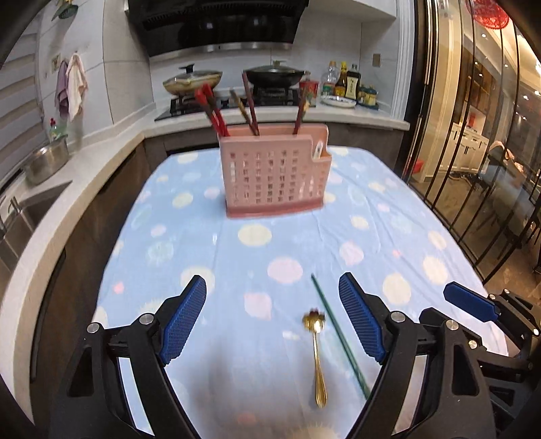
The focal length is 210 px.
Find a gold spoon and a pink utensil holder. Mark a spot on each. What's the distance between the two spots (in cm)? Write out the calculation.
Gold spoon: at (318, 358), depth ≈ 19.2 cm
Pink utensil holder: at (276, 177), depth ≈ 32.5 cm
Gap in the image plane ≈ 22.7 cm
Depth gap = 32.5 - 19.2 = 13.3 cm
Straight-line distance = √(gap in the image plane² + depth gap²) = √(22.7² + 13.3²) = 26.3 cm
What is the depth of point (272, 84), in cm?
89.7
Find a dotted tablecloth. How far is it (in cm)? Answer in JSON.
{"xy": [210, 243], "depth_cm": 31.8}
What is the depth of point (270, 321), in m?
0.23
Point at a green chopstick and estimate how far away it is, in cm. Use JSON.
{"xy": [338, 338], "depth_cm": 21.0}
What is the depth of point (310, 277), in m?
0.28
